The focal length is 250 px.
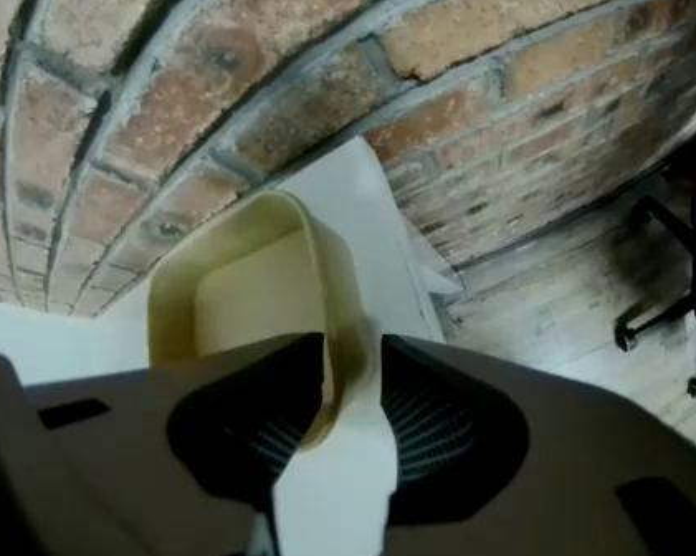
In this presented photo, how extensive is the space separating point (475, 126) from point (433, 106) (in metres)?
0.053

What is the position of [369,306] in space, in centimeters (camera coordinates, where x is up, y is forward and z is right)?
(-1.5, 13.4, 1.1)

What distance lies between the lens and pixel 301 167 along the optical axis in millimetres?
166

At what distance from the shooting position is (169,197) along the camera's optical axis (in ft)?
0.549

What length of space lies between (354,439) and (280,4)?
0.214 metres

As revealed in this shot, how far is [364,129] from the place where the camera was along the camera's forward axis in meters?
0.149

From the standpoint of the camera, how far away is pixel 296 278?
131 millimetres

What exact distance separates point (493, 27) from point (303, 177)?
0.154 meters

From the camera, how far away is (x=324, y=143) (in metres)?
0.153

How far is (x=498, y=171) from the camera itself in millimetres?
242

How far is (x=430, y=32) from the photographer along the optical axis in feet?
0.279

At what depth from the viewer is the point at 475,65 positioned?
0.352 ft

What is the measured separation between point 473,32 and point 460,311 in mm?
809

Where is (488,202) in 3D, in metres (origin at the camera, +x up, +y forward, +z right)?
(0.104, 0.328, 0.209)

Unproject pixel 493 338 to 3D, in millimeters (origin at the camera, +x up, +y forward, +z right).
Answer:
(-206, 739, 453)

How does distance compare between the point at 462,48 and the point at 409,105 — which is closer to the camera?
the point at 462,48

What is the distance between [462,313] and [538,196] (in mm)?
506

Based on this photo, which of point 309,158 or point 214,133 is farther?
point 309,158

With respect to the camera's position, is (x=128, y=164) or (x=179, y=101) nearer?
(x=179, y=101)

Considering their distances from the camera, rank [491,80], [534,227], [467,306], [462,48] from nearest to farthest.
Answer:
[462,48], [491,80], [534,227], [467,306]

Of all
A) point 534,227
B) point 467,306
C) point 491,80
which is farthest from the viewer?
point 467,306

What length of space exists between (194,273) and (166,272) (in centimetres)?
2.1

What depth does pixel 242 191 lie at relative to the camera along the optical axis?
18.3 centimetres
